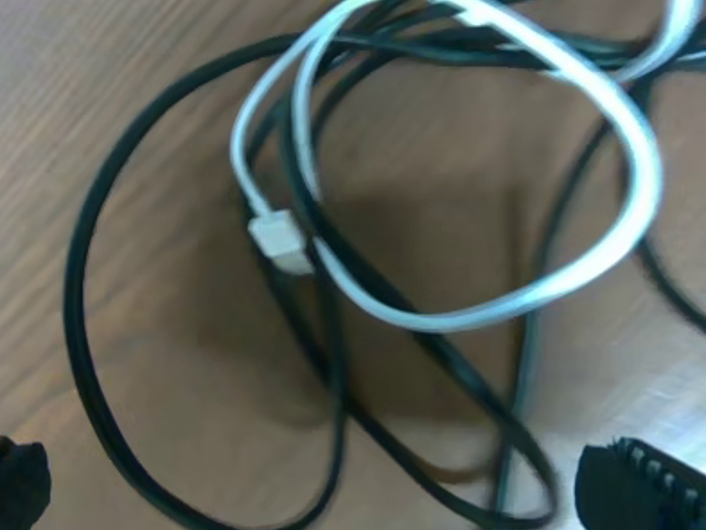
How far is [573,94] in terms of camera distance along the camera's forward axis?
189mm

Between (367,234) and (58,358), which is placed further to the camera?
(58,358)

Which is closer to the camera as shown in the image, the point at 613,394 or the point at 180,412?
the point at 613,394

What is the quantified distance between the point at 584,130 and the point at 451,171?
4.2 cm

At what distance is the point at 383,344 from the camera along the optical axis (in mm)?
197

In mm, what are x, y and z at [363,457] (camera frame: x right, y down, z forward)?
(3, 64, 195)

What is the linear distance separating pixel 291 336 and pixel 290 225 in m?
0.041

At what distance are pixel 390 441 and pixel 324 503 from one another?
32mm

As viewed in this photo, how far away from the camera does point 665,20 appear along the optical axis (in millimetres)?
184

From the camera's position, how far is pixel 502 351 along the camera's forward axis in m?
0.186

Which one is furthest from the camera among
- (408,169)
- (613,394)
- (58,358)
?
(58,358)

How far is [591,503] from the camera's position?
10.1cm

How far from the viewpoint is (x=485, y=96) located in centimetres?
19.7

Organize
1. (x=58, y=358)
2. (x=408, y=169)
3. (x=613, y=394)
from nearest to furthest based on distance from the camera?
(x=613, y=394) → (x=408, y=169) → (x=58, y=358)

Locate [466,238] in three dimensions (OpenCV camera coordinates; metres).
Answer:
(0.037, -0.009, 0.194)

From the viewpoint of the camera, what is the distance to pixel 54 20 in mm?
257

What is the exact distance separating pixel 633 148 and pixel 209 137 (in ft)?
0.488

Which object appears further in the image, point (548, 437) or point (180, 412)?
point (180, 412)

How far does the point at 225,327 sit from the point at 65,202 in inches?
3.79

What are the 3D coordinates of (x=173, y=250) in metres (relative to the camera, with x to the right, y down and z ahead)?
(-0.071, -0.006, 0.225)

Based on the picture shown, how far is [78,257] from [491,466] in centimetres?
17.9

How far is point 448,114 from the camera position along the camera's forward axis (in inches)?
7.87

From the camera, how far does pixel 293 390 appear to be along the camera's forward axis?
20.5cm
